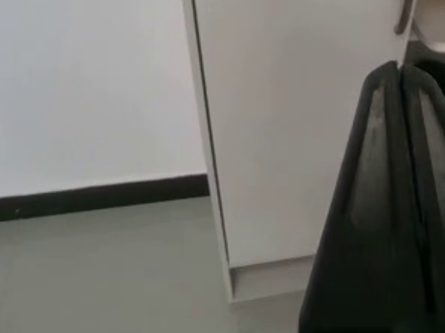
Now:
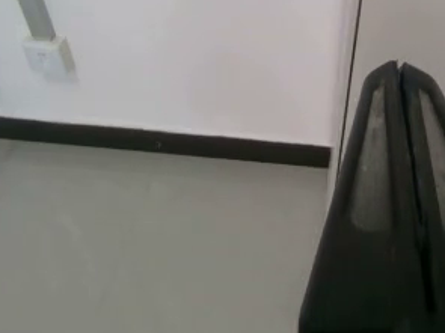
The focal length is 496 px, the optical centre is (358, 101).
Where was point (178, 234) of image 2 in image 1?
[55, 308]
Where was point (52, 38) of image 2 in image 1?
out of view
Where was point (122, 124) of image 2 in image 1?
out of view
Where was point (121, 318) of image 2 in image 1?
out of view
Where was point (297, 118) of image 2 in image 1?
[173, 150]
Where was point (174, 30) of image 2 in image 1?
[0, 81]
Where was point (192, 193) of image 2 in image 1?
[65, 257]
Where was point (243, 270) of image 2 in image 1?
[139, 330]
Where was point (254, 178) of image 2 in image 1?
[137, 224]
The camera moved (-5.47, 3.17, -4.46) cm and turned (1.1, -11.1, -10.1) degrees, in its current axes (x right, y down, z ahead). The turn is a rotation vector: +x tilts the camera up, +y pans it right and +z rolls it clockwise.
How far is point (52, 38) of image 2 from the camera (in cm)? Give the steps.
In image 1: out of view, so can't triangulate
Depth by eye ≈ 94.1 cm
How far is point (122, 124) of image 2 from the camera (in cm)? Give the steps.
In image 1: out of view, so can't triangulate
Depth by eye ≈ 110.3 cm
